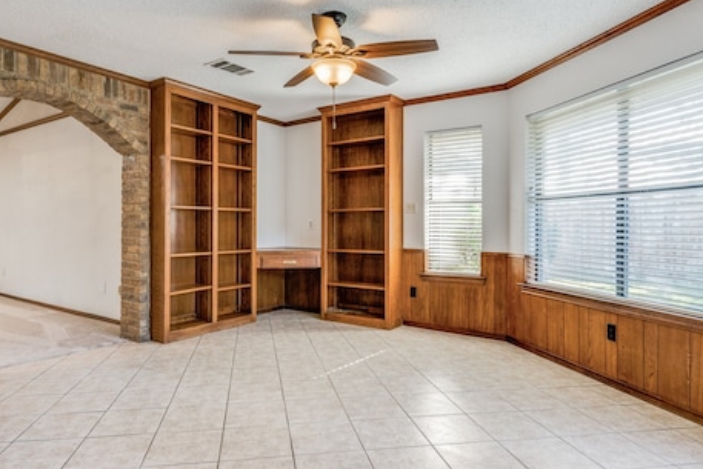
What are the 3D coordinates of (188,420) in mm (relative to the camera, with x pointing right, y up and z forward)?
(-1017, -1152, 2865)

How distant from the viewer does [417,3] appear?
2.88 metres

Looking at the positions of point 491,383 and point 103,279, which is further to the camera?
point 103,279

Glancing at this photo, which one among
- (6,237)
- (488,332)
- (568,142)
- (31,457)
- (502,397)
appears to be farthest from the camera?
(6,237)

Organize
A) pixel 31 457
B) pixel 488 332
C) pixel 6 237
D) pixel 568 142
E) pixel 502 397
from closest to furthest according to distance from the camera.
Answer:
pixel 31 457 < pixel 502 397 < pixel 568 142 < pixel 488 332 < pixel 6 237

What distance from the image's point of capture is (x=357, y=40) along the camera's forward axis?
342 centimetres

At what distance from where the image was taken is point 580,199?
3.79 m

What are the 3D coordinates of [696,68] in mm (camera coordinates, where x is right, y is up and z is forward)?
(2163, 1048, 2832)

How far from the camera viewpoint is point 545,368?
3929 millimetres

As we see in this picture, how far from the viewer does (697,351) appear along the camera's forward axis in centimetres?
285

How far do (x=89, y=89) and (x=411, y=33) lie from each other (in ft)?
9.74

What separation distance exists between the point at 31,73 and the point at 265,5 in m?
2.24

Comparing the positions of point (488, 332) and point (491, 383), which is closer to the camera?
point (491, 383)

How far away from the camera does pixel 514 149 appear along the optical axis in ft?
15.2

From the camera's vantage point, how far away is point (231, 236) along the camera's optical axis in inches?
221

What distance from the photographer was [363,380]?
361cm

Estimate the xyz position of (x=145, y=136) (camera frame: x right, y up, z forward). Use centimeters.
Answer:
(-212, 102, 457)

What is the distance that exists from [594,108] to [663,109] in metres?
0.63

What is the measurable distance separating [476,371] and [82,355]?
11.5ft

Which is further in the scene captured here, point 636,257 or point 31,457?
point 636,257

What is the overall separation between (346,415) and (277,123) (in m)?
4.42

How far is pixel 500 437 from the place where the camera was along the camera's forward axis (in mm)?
2693

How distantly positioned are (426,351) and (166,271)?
270 centimetres
